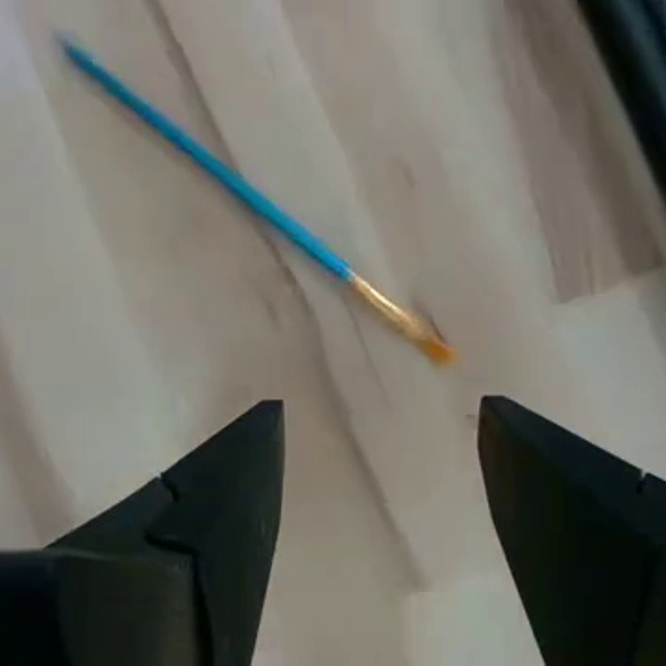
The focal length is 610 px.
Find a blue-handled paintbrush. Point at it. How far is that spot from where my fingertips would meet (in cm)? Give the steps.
Where the fingertips would meet: at (397, 431), depth ≈ 10.9 cm
Blue-handled paintbrush: at (211, 167), depth ≈ 21.2 cm
Ahead = object depth - fingertip depth = 21.2 - 10.9 = 10.3 cm
Right of the fingertips ≈ -5.5 cm
Down from the fingertips ≈ -7.5 cm
Straight-line distance = sqrt(ahead^2 + right^2 + down^2) = sqrt(10.3^2 + (-5.5)^2 + (-7.5)^2) = 13.9 cm
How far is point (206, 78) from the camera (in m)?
0.215
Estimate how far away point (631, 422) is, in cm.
20.5
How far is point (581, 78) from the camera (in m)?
0.216
